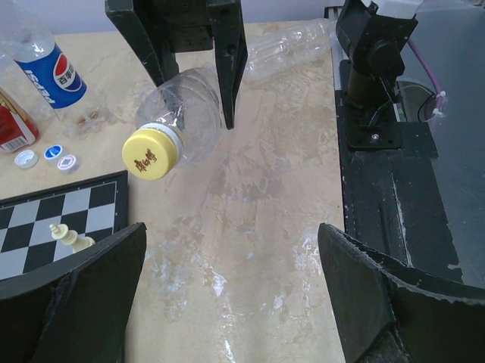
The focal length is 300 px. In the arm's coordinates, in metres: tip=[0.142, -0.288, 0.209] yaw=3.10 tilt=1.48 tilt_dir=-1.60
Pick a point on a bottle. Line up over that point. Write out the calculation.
Bottle: pixel (26, 39)
Going straight down, the gripper lands at: (266, 318)
Offset right in the picture ≈ -0.271 m
Offset up in the picture ≈ 0.293 m
Picture right, in the arm's axes = (cos(yaw), sin(yaw)) = (cos(3.10), sin(3.10)) = (-0.999, 0.042)
Picture up, in the arm's axes = (-sin(yaw), cos(yaw)) = (-0.042, -0.999)
Move = offset right × picture right + offset up × picture up = -0.271 × (-0.999, 0.042) + 0.293 × (-0.042, -0.999) = (0.258, -0.304) m
Target = tip + move = (0.142, -0.288) + (0.258, -0.304) = (0.400, -0.592) m
Length of the move = √(0.258² + (-0.304)²) = 0.399 m
Lined up before moving (within 0.02 m)? 0.399 ≥ 0.02, so no
